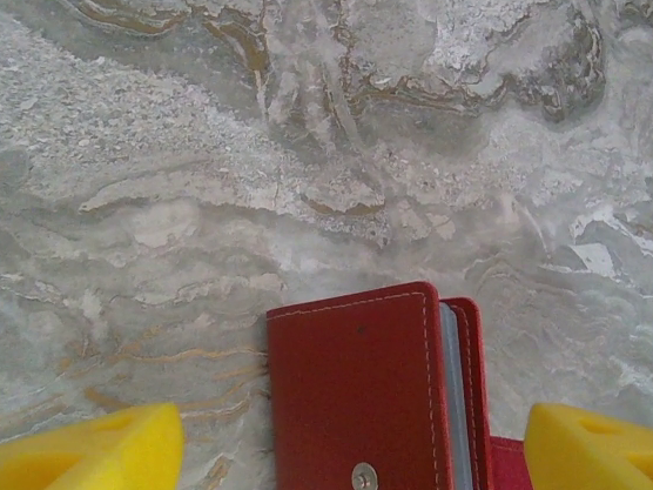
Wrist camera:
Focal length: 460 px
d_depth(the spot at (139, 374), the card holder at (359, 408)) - 2.4 cm
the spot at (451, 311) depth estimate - 13.7 cm
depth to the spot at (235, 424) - 16.3 cm
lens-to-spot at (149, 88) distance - 17.8 cm
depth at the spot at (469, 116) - 24.3 cm
